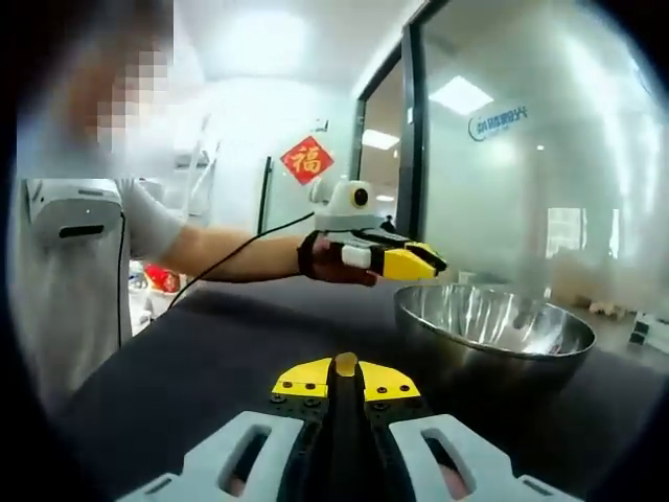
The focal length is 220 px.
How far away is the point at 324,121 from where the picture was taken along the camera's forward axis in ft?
5.812

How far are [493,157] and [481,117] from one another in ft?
0.517

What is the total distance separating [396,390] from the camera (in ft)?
0.244

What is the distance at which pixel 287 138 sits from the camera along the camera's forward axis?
1758mm

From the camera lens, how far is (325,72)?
1679 mm

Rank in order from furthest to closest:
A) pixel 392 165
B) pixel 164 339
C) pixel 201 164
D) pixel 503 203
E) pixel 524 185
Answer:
1. pixel 201 164
2. pixel 392 165
3. pixel 503 203
4. pixel 524 185
5. pixel 164 339

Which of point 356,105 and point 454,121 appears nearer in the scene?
point 454,121

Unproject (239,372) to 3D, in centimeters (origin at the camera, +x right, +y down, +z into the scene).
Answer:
(-10.1, 11.2, 17.4)

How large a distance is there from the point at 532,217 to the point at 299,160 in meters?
1.798

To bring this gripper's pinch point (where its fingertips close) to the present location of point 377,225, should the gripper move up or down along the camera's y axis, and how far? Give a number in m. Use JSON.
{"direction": "up", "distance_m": 0.097}

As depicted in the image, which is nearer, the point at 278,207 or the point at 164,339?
the point at 164,339

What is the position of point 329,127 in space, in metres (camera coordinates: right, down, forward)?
(-0.136, -1.187, 1.782)

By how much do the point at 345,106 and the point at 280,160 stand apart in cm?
83.0

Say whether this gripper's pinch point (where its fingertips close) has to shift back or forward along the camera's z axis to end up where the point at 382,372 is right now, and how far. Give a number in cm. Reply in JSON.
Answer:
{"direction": "back", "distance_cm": 3.6}

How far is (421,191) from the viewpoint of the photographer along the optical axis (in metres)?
0.869

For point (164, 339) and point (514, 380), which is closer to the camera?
point (514, 380)

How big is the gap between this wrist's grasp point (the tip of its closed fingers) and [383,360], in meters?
0.131

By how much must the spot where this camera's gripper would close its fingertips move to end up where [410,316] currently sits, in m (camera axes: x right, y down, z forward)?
(0.032, -0.016, 0.010)

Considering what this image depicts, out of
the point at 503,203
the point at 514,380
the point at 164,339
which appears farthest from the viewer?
the point at 503,203

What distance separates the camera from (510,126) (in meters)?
0.405

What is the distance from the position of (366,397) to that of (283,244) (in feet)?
0.954

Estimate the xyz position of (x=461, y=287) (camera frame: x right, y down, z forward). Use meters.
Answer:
(0.138, 0.036, 0.233)

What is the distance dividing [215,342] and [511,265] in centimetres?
64.1

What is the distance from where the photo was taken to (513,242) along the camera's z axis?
17.80 inches

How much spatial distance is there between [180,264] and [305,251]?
0.222m

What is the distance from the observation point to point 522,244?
42.4 centimetres

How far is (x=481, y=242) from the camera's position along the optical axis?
0.569 meters
